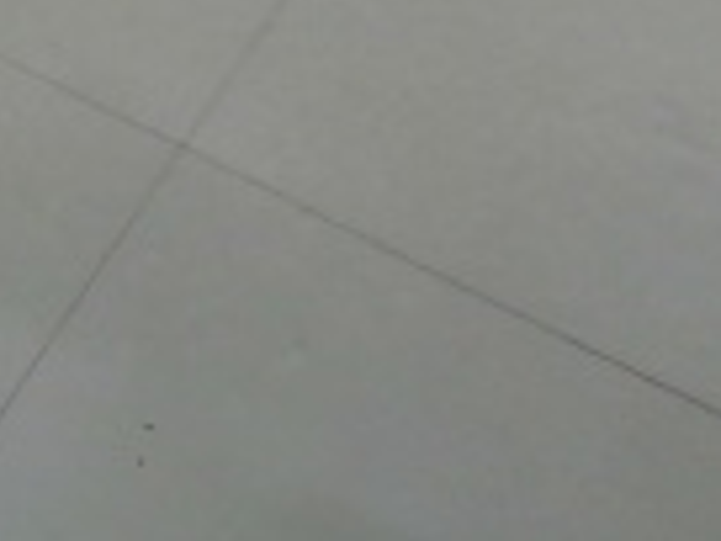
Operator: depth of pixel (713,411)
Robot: 186 mm
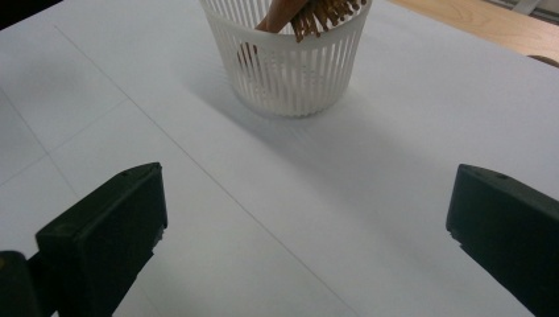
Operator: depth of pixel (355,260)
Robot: 203 mm
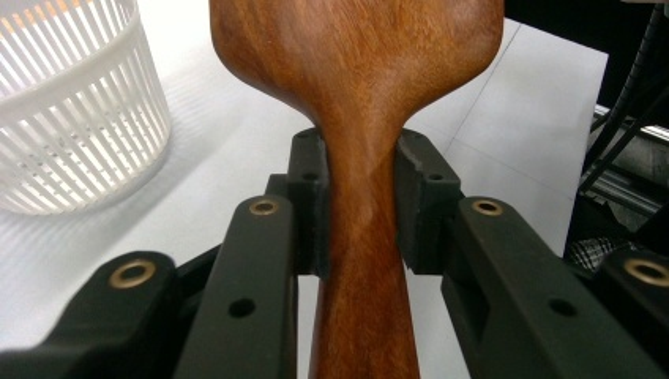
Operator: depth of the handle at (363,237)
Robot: 84 mm
